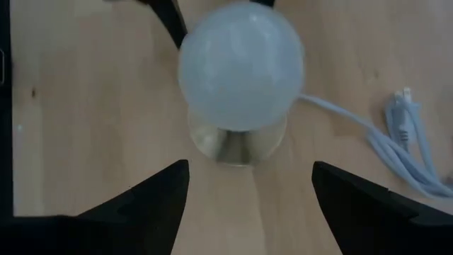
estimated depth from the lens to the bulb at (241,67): 9.5 cm
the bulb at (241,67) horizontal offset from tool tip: left: 0.5 cm
